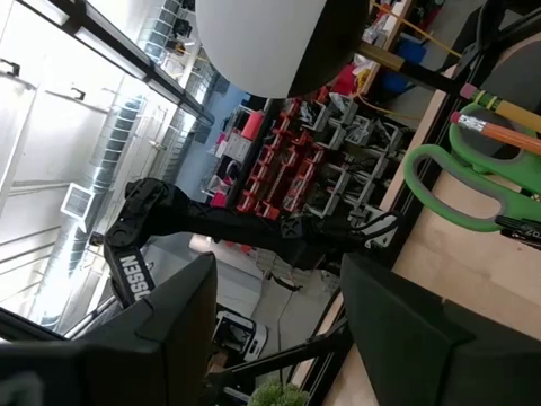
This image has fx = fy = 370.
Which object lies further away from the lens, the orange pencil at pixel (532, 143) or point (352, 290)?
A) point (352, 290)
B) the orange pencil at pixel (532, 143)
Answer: B
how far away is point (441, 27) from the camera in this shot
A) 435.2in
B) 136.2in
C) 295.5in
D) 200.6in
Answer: B
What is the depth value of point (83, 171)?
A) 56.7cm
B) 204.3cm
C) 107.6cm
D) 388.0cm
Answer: D
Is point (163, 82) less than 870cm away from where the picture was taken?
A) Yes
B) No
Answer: A
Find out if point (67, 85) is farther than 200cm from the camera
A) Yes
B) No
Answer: A
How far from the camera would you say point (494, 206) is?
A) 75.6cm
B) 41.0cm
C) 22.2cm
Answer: B
